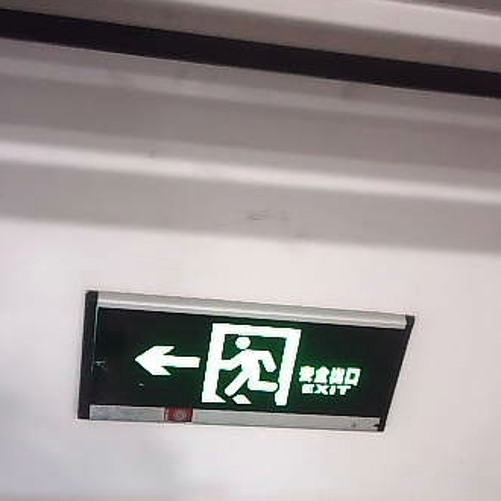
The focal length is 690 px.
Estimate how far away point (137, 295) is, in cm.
75.7
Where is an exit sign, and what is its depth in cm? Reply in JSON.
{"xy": [166, 360], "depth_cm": 79.4}
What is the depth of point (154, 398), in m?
0.82
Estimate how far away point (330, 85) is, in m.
0.69
